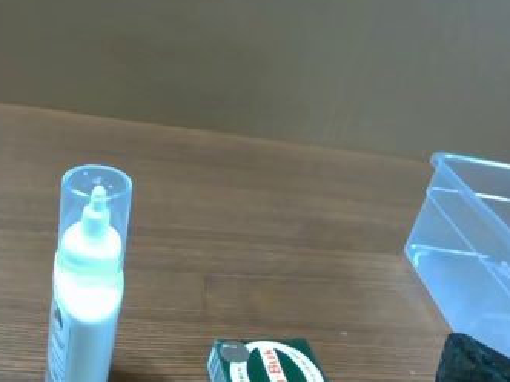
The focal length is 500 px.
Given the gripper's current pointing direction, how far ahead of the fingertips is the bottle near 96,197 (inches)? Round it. I'd say 4 in.
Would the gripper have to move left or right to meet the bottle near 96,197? Left, that's it.
